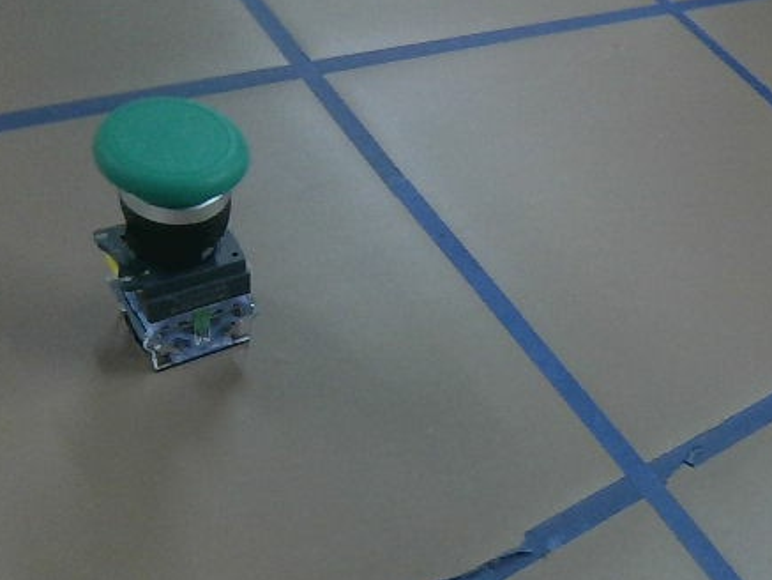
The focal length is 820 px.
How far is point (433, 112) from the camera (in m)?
0.376
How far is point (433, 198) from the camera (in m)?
0.343
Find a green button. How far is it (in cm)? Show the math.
Location: (168, 151)
Endpoints: (106, 119), (234, 183)
Size in the image = sqrt((234 - 106)^2 + (183 - 119)^2) = 143 px
Physical size ≈ 3.7 cm
Distance from the camera = focal length * physical size / size in the image = 820 * 3.7 / 143 = 21.2 cm
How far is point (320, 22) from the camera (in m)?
0.393
